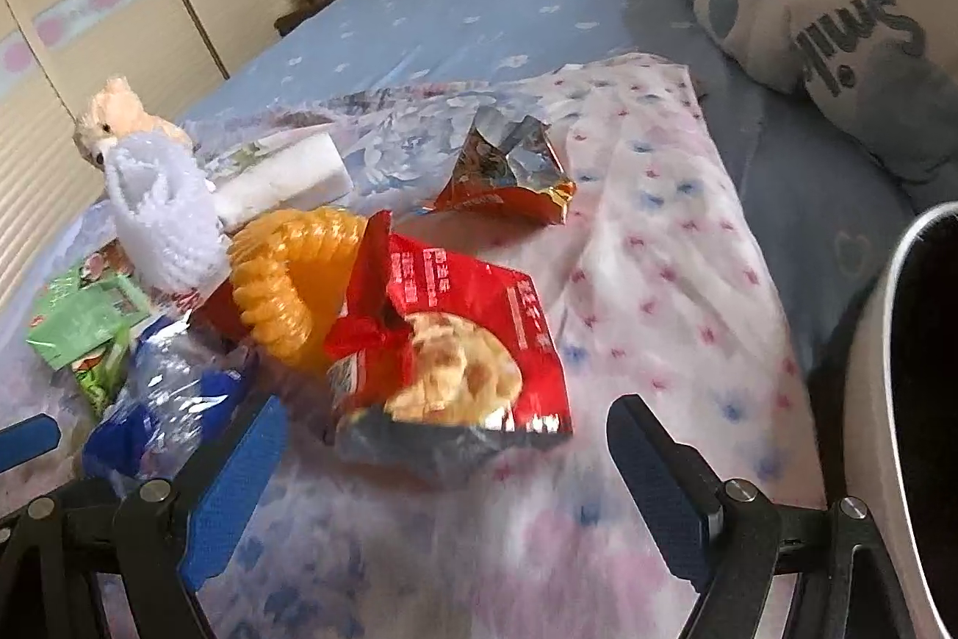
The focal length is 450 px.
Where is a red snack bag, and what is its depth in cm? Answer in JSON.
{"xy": [447, 370], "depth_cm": 12.1}
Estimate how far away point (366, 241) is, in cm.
14.8
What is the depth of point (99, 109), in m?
0.457
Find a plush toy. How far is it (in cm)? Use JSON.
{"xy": [112, 115], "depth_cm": 46.8}
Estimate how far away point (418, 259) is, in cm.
14.4
